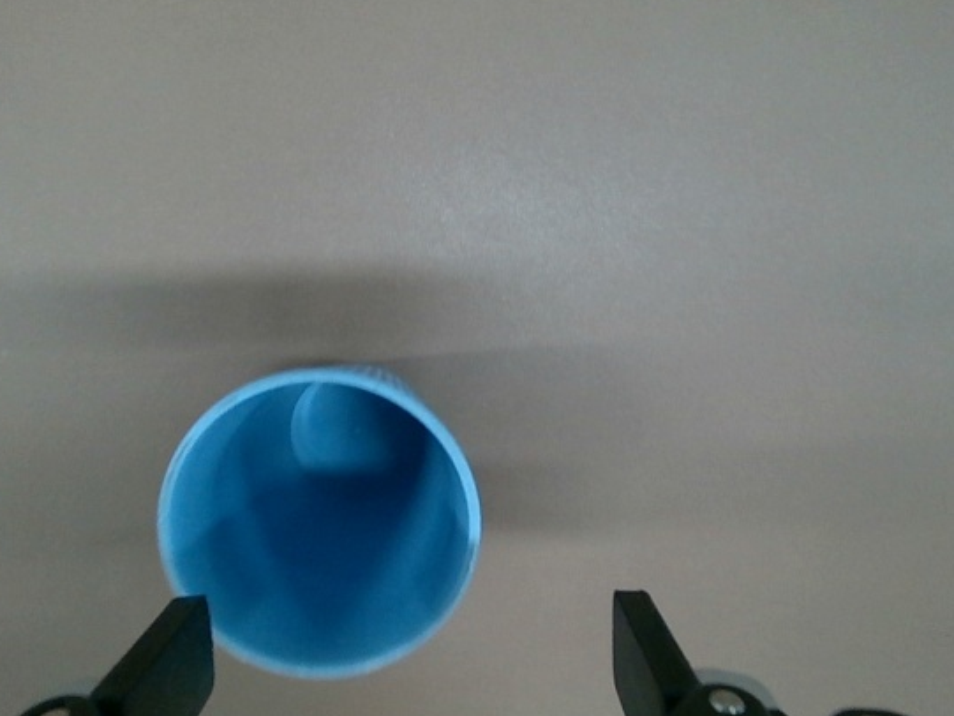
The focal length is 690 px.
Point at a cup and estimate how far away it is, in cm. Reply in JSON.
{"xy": [321, 505], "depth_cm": 26.9}
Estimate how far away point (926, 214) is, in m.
0.280
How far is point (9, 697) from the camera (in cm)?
28.8
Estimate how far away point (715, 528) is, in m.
0.296
